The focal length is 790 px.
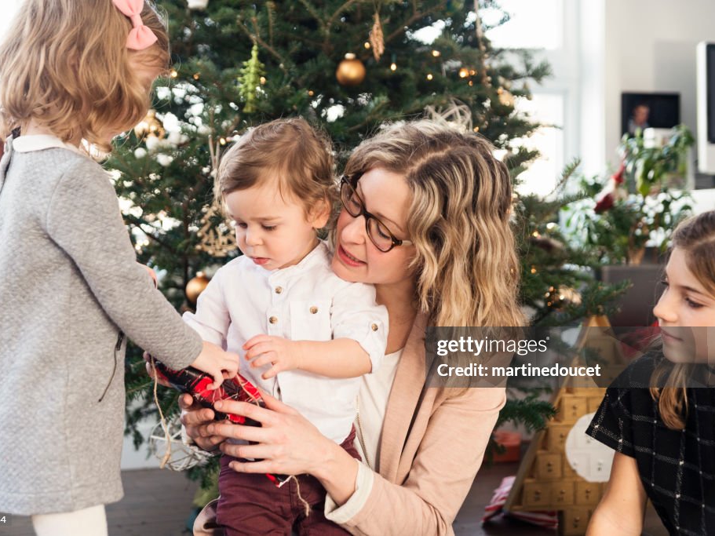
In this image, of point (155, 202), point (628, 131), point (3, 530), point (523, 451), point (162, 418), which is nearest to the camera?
point (162, 418)

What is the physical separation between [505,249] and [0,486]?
86 cm

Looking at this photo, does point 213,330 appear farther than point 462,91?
No

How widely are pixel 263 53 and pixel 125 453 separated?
71.6 inches

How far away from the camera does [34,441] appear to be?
102cm

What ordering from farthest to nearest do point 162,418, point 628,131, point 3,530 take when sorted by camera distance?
point 628,131 > point 3,530 > point 162,418

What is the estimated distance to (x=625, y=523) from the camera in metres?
1.31

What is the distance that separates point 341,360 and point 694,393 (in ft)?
1.85

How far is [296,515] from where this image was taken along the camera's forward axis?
4.25 ft

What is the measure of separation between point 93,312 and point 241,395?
254mm

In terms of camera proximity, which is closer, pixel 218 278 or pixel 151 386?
pixel 218 278

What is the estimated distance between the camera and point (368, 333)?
52.0 inches

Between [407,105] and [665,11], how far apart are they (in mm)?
2910

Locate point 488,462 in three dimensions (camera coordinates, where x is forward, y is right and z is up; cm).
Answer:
(241, 40, -59)

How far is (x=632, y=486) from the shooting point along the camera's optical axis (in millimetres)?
1340

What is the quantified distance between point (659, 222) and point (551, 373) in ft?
5.07

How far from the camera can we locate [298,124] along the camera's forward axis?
1.46 m

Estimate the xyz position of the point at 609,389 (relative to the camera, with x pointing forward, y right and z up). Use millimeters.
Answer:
(1398, 442, -213)

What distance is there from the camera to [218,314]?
1.42 m

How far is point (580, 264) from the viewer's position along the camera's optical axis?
7.73ft

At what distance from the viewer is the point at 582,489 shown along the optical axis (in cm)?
248

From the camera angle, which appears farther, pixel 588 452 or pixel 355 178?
pixel 588 452

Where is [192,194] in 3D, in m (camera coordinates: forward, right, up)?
(2.10, -0.44, 0.20)
